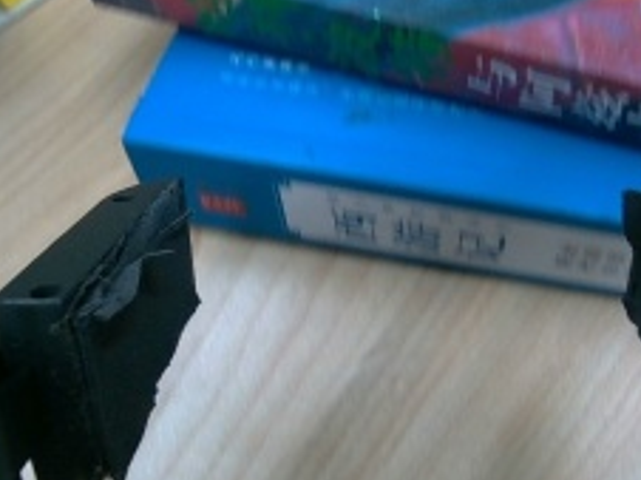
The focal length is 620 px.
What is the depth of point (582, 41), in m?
0.11
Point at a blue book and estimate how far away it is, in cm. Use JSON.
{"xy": [324, 157], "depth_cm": 12.3}
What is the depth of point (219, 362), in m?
0.14
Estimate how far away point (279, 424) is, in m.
0.13
